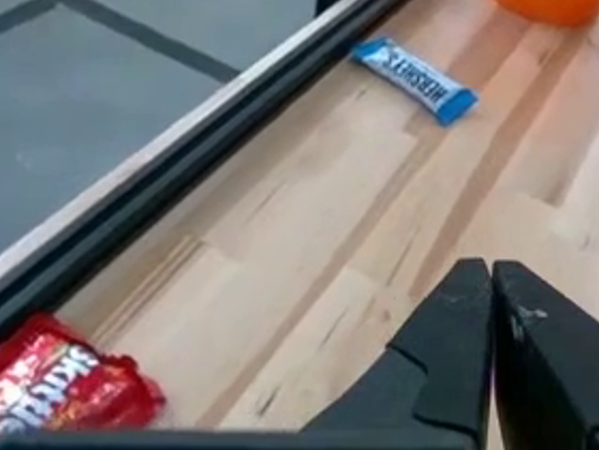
Question: What's the distance from my viewpoint to point x=232, y=335? Use meters.
Answer: 0.341 m

Question: What's the depth of point x=364, y=333 in this frame? Use meters.
Answer: 0.343 m

Question: the camera and point x=336, y=148 more than 0.25 m apart?
Answer: yep

